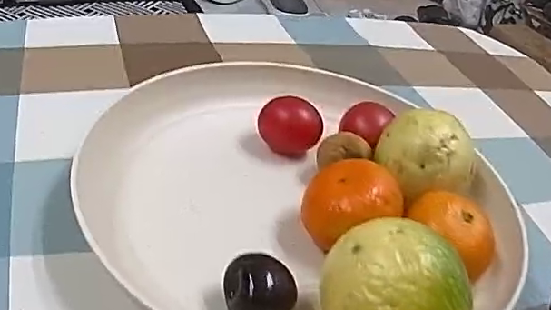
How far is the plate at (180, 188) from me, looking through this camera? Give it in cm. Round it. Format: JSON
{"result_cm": 25}
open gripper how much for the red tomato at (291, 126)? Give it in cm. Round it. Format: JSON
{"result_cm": 3}
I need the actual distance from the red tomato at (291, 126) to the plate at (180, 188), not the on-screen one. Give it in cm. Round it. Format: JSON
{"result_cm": 6}
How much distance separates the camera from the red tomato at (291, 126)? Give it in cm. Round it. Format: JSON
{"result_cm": 26}
